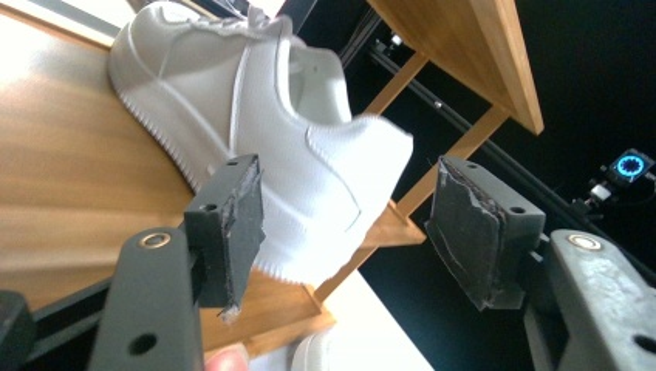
> the depth at the spot at pixel 14,169?
13.4 cm
> farther from camera: the spot at pixel 401,65 or the spot at pixel 486,36?
the spot at pixel 401,65
> the depth at the spot at pixel 208,102?
19.5 cm
> Which is closest to the camera between the spot at pixel 426,158 and the spot at pixel 23,194?
the spot at pixel 23,194
> What's the range from the camera to the spot at pixel 172,190?
18.7 cm
